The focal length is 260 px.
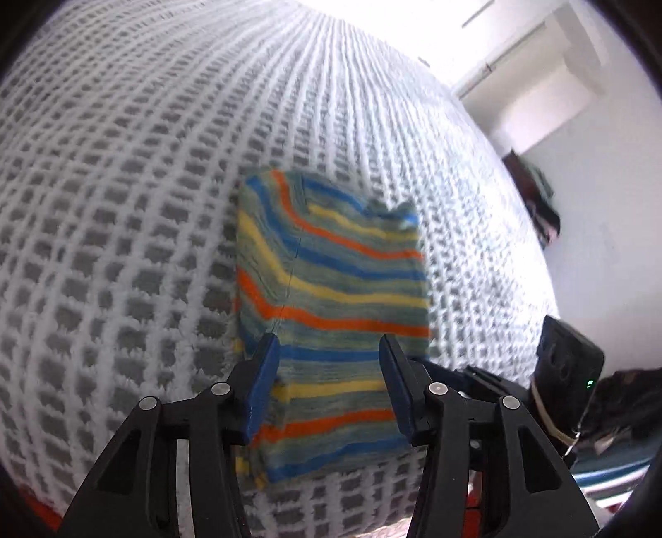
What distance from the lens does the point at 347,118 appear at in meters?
0.403

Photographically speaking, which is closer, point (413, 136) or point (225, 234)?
point (225, 234)

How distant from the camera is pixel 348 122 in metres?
0.400

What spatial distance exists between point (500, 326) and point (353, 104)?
52.3 centimetres

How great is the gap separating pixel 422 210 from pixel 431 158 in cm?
19.5

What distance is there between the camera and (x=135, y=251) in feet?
0.557

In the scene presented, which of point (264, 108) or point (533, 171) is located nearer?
point (264, 108)

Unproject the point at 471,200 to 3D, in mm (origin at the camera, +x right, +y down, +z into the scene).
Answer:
(335, -173, 514)

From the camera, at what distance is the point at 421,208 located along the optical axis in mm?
399

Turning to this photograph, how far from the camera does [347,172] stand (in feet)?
1.096

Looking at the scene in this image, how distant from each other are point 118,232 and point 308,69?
49.7cm

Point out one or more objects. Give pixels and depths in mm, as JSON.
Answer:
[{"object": "white-grey blanket", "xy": [124, 207], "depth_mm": 174}]

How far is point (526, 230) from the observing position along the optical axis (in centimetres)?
62.9

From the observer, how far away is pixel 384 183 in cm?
36.8

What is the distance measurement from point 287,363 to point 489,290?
40.8cm

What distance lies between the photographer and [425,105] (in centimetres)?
63.8

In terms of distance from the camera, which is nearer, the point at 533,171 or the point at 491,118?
the point at 533,171

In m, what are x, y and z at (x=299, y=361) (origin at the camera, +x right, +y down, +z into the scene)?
(-0.023, 0.071, 0.200)
